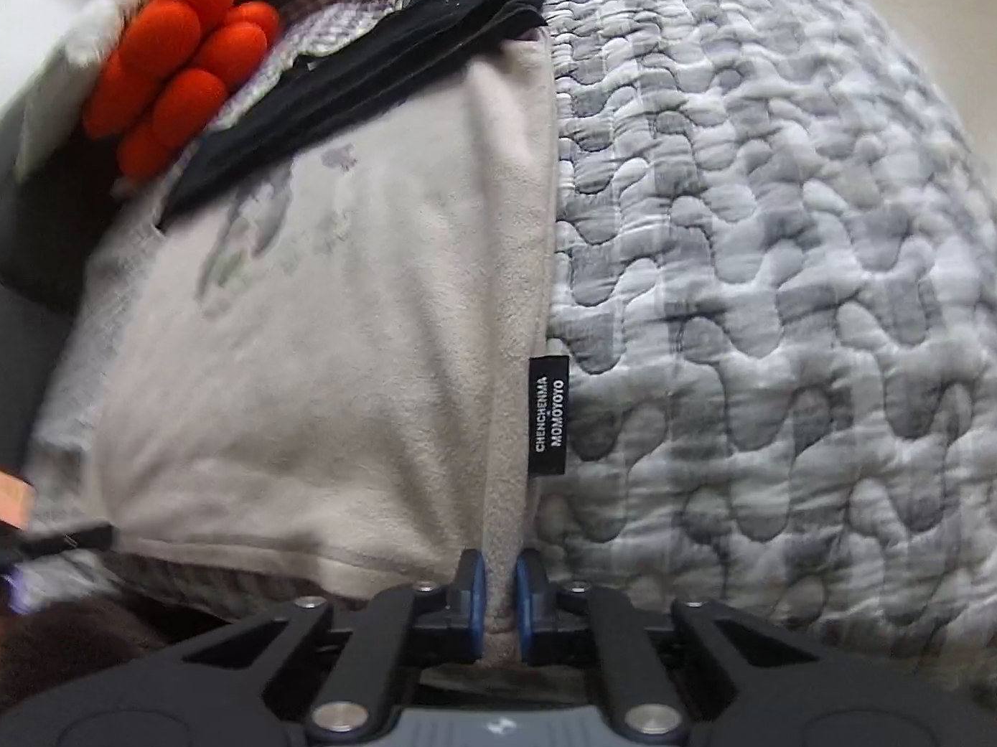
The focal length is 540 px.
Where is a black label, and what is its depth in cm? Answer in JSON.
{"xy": [548, 416], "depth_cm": 15.9}
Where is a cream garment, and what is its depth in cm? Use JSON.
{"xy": [322, 390], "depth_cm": 21.9}
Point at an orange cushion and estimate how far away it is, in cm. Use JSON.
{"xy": [179, 88], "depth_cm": 56.6}
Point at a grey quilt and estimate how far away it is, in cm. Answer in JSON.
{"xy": [782, 318], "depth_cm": 13.7}
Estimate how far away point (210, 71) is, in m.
0.58
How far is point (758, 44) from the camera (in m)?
0.17
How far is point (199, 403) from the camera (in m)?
0.28
